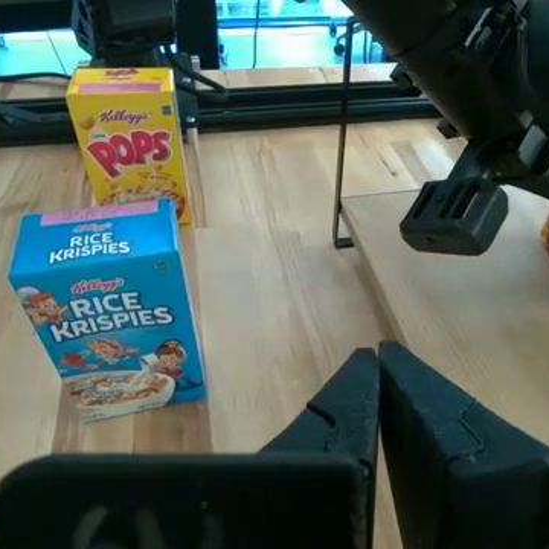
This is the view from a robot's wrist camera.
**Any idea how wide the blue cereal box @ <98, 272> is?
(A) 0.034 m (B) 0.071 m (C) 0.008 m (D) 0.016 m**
(B) 0.071 m

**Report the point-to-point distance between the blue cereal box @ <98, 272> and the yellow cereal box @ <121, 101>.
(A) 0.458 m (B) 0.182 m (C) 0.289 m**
(B) 0.182 m

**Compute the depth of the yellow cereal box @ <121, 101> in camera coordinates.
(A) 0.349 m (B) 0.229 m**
(A) 0.349 m

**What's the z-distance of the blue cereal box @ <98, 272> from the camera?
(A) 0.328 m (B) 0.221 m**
(B) 0.221 m

